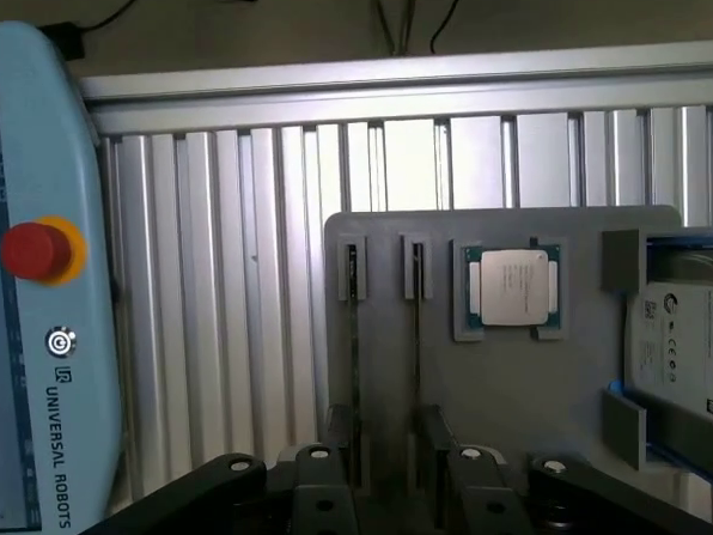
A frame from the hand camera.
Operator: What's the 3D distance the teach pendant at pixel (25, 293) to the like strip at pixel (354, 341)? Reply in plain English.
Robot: Roughly 0.182 metres.
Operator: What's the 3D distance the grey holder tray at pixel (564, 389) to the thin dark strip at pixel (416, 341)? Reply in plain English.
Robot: Roughly 0.091 metres.
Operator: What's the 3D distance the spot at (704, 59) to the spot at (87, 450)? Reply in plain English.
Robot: Roughly 0.414 metres.
